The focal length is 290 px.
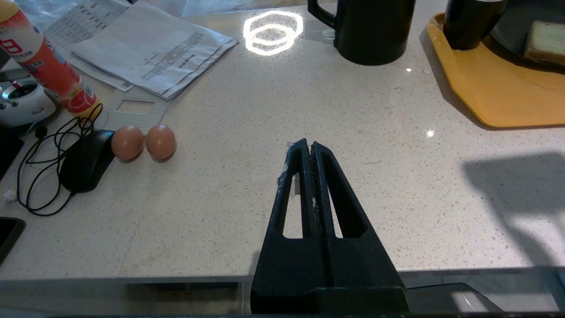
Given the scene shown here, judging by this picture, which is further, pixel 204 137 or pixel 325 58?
pixel 325 58

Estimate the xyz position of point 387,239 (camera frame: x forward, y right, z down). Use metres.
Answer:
(0.360, 0.133, 0.098)

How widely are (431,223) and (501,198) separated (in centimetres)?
10.4

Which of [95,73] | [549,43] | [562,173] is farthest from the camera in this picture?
[95,73]

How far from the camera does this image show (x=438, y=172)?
1.325 feet

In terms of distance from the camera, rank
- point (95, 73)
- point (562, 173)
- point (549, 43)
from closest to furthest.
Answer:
point (562, 173)
point (549, 43)
point (95, 73)

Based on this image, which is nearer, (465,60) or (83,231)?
(83,231)

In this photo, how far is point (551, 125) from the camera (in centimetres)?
41.9

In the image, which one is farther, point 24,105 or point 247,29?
point 247,29

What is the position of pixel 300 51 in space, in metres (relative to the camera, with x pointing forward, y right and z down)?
(0.583, 0.038, -0.224)

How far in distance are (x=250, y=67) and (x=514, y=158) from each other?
0.468 m

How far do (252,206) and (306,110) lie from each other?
19.4cm

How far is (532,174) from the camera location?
1.273 feet

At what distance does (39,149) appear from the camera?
0.503m

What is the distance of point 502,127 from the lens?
42.5 centimetres

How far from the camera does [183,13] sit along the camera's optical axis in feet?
2.427

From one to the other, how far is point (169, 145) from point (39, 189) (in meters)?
0.226

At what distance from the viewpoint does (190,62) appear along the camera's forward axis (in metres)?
0.589

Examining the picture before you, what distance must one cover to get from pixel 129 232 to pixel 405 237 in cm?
37.5

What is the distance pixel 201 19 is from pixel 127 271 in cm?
58.4

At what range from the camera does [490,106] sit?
453mm

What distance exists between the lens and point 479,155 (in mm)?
411

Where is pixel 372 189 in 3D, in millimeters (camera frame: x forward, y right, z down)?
(400, 126, 39)
